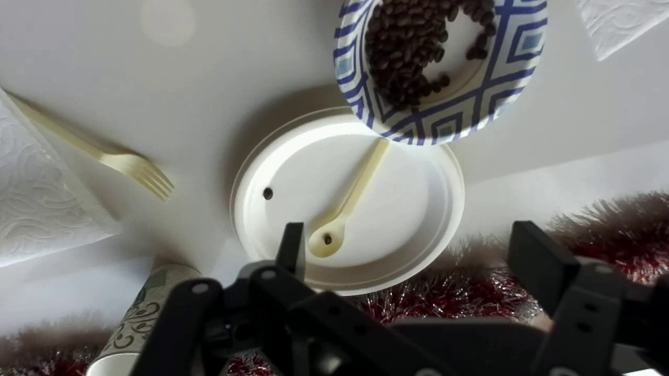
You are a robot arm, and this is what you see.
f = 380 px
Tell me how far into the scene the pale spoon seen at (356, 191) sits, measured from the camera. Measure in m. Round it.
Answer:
Somewhere near 0.37 meters.
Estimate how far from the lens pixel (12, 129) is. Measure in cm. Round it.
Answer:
I'd estimate 31 centimeters.
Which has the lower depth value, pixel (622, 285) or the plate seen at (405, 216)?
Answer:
Looks like pixel (622, 285).
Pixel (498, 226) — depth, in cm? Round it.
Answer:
Its depth is about 42 centimeters.
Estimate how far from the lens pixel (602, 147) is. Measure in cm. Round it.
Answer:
It's roughly 37 centimeters from the lens.
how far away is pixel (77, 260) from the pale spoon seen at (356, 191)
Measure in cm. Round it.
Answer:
About 30 centimeters.
